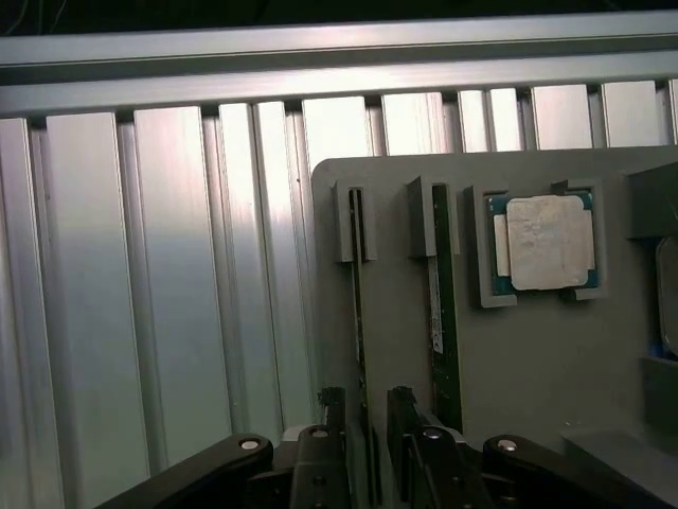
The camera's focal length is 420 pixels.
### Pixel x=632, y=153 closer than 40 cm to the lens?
yes

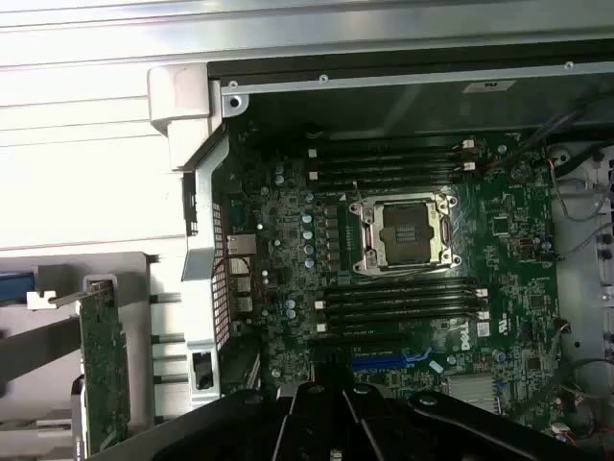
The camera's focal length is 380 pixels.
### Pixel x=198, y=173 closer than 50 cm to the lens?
yes

